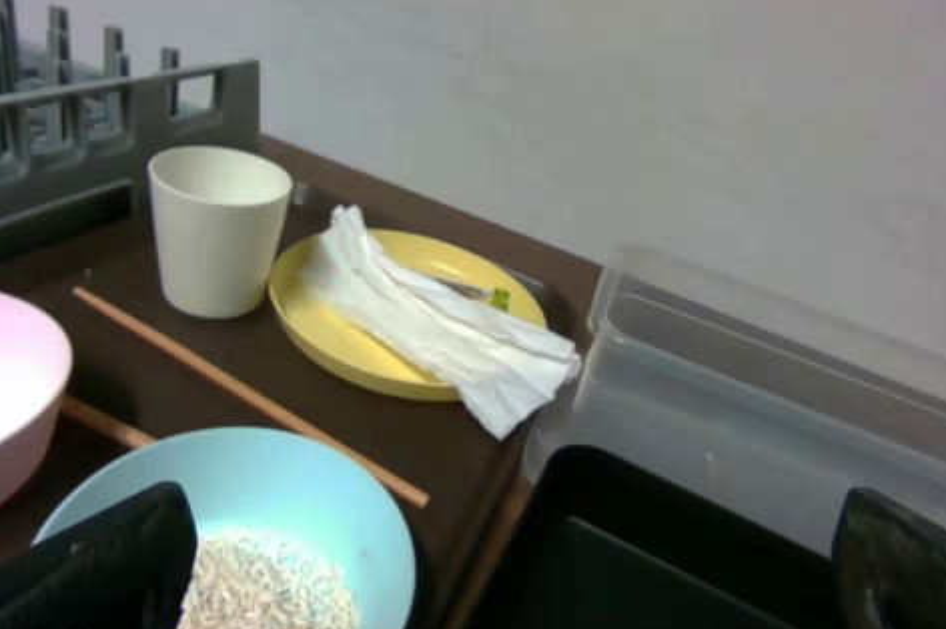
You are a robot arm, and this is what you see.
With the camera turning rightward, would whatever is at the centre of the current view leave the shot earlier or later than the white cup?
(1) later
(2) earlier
(1)
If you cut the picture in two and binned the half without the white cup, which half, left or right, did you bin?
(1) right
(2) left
(1)
